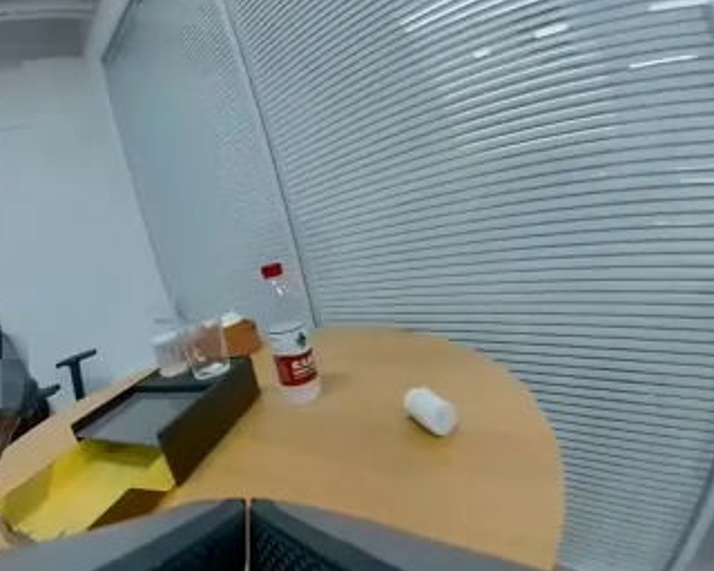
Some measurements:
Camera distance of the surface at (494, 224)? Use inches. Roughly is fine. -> 29 inches.
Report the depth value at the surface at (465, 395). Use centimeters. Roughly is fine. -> 48 centimeters.
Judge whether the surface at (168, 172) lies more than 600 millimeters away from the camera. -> Yes.
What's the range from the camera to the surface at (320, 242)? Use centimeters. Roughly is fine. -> 101 centimeters.
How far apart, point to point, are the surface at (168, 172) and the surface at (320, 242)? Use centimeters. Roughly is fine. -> 91 centimeters.
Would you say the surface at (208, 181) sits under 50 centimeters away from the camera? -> No.
